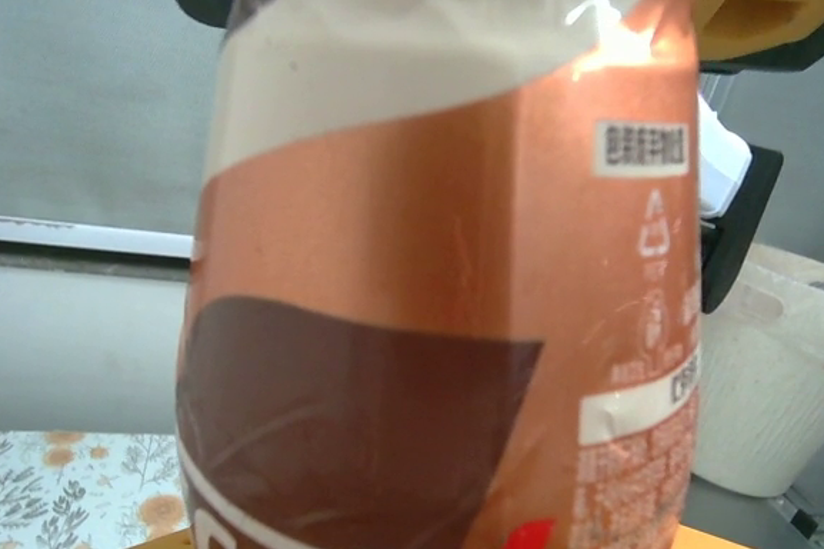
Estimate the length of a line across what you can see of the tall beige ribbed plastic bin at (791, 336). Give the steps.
Physical span ~ 33.6 cm
Edge pixels: (779, 493), (795, 255)
Span in pixels = sqrt((795 - 779)**2 + (493 - 255)**2) = 239 px
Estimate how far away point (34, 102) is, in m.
0.580
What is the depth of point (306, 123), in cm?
4.8
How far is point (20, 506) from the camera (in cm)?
53.8
